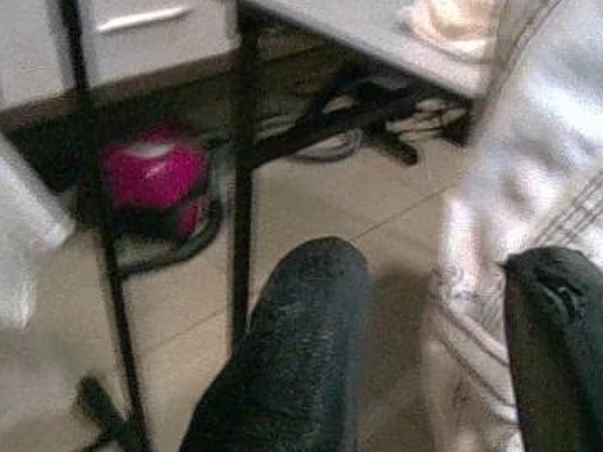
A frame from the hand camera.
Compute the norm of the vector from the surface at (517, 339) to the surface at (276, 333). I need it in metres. 0.034 metres.
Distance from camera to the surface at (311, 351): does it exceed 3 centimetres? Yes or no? Yes.
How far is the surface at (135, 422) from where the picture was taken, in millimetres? 882 millimetres.
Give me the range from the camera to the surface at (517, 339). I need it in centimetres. 8.6 centimetres.
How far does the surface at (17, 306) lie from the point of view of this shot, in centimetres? 57.1 centimetres.
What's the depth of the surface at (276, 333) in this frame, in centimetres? 7.1 centimetres.
